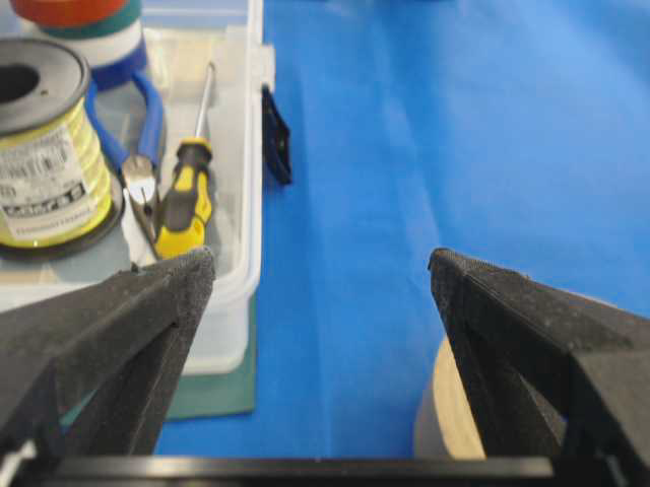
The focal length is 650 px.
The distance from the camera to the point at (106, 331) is 0.104 m.
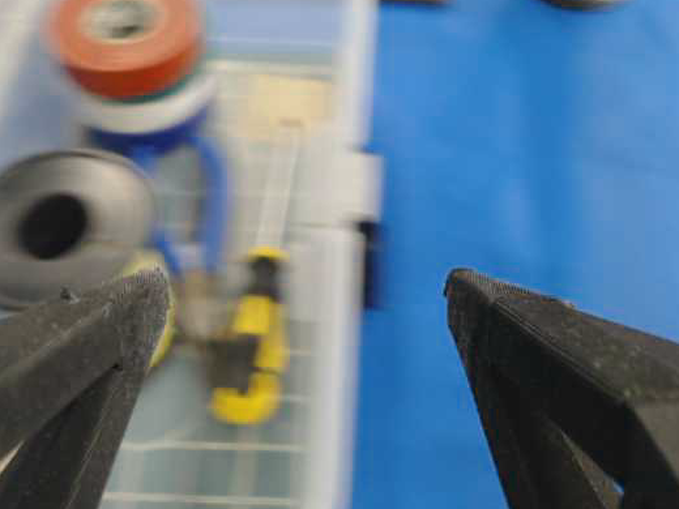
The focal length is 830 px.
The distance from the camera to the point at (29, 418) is 0.103 m.
